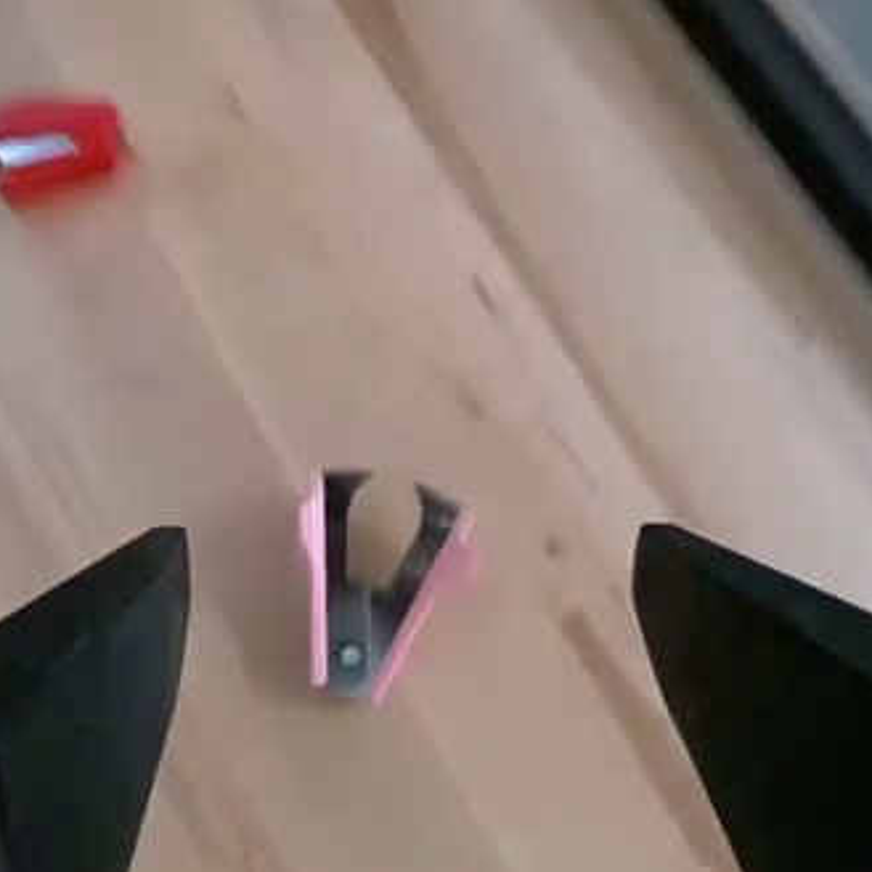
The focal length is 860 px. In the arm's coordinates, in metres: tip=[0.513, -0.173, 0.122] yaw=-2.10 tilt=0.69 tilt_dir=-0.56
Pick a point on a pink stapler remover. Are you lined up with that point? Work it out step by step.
Pink stapler remover: at (380, 579)
Spot straight below the gripper: (371, 633)
Offset right in the image ≈ 0.002 m
Offset up in the image ≈ 0.014 m
Image right, in the arm's axes = (cos(yaw), sin(yaw)) = (cos(-2.10), sin(-2.10)) = (-0.505, -0.863)
Image up, in the arm's axes = (-sin(yaw), cos(yaw)) = (0.863, -0.505)
Move = offset right × image right + offset up × image up = 0.002 × (-0.505, -0.863) + 0.014 × (0.863, -0.505) = (0.011, -0.009) m
Goal = tip + move = (0.513, -0.173) + (0.011, -0.009) = (0.524, -0.182) m
Length of the move = √(0.011² + (-0.009)²) = 0.014 m
Lined up (within 0.02 m)? 0.014 < 0.02, so yes
